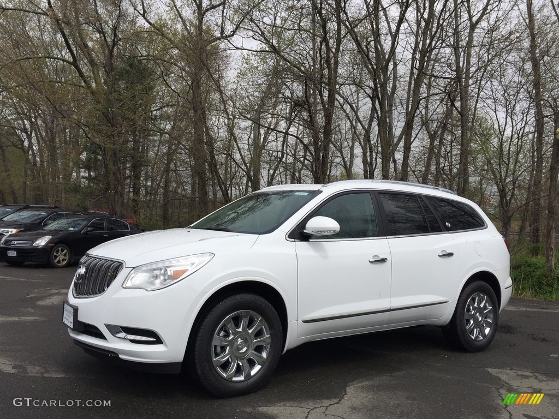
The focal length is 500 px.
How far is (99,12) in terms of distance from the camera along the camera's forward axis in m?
20.1

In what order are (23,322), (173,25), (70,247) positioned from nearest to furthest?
(23,322)
(70,247)
(173,25)

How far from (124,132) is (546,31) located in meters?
14.8

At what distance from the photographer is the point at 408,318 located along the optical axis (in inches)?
198

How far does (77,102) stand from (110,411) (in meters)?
18.5

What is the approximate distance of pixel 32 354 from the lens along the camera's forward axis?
4.93m

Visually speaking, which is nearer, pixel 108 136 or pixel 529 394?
pixel 529 394

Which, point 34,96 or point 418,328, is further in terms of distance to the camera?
point 34,96

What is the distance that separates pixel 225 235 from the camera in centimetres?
436

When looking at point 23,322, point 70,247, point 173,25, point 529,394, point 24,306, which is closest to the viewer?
point 529,394

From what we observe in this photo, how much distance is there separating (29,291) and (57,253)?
13.7ft

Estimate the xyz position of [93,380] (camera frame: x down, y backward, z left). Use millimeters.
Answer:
(1447, -4234, 1576)

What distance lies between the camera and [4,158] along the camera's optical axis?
43969 millimetres

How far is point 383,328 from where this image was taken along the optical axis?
194 inches

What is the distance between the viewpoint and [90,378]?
4.29m

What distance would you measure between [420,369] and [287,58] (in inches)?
428

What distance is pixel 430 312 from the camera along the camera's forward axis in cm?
520

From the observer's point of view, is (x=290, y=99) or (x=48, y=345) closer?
(x=48, y=345)

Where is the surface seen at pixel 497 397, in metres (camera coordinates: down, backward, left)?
(1.58, -4.21, -1.83)

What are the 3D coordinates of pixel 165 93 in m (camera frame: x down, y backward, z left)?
(-5.11, -21.97, 5.02)

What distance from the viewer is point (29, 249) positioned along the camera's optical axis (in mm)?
12555

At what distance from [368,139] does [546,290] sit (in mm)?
6758

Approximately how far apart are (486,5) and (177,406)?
13.4m
